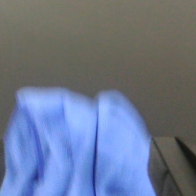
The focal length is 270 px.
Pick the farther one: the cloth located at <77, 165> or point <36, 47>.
Point <36, 47>
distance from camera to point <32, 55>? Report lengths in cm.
Roughly 34.0 centimeters
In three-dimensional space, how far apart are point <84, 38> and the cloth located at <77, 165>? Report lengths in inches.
Roughly 7.2 inches
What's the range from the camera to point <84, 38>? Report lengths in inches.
Roughly 14.1 inches
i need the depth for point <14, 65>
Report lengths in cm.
Roughly 33.1 centimeters
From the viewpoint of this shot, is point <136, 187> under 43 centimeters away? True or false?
True
